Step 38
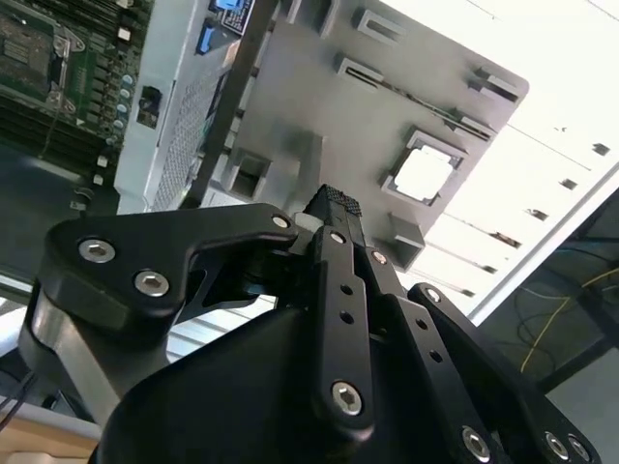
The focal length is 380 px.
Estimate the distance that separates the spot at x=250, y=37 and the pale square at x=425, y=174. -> 191 millimetres
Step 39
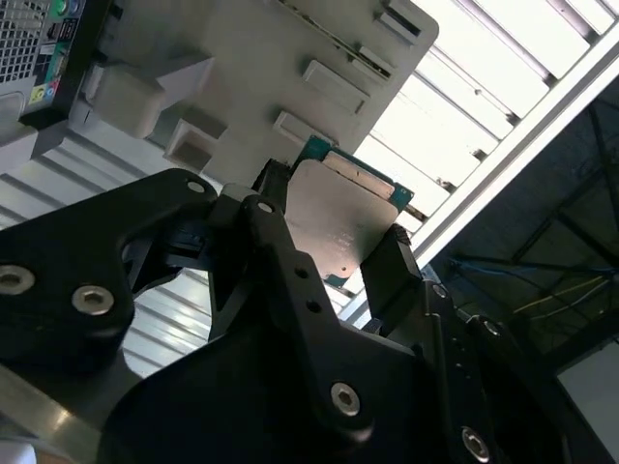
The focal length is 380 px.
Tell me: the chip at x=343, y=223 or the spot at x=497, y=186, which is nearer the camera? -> the chip at x=343, y=223
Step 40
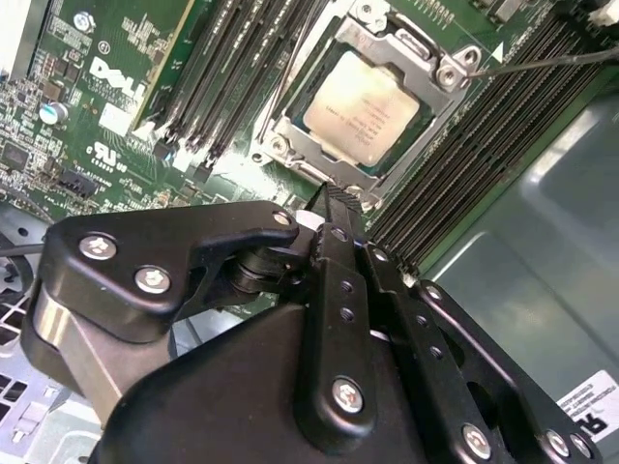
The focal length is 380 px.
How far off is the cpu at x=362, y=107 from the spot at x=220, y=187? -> 84 millimetres
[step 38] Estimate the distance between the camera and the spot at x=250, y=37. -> 300 millimetres
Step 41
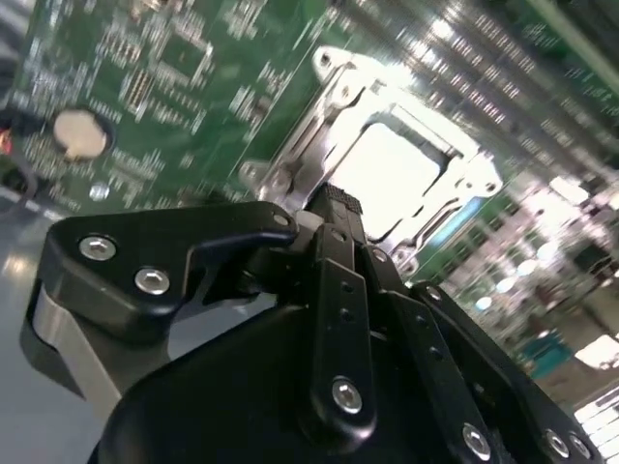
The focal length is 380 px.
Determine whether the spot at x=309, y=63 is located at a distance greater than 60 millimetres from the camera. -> yes
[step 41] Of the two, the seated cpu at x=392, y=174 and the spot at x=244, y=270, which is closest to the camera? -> the spot at x=244, y=270
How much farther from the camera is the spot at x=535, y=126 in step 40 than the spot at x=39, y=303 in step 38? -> 113 millimetres
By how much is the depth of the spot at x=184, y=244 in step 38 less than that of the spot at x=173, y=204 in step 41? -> 92 millimetres
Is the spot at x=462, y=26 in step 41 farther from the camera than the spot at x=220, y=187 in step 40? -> no
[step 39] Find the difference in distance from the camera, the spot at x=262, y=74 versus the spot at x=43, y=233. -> 244 millimetres
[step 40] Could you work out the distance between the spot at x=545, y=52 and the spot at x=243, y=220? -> 162 millimetres
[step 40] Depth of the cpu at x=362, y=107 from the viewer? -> 177 millimetres
